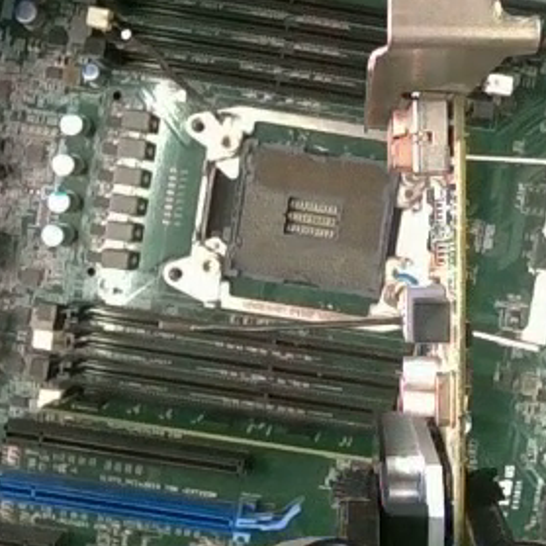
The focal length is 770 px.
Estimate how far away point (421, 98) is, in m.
0.138
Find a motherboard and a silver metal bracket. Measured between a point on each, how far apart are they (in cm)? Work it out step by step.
Motherboard: pixel (173, 255), depth ≈ 28.9 cm
Silver metal bracket: pixel (451, 30), depth ≈ 12.0 cm
Offset across the image ≈ 9.4 cm
Depth offset = 28.9 - 12.0 = 16.9 cm
Straight-line distance = sqrt(offset across the image^2 + depth offset^2) = sqrt(9.4^2 + 16.9^2) = 19.3 cm
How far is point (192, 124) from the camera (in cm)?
28.6
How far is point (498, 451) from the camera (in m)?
0.294
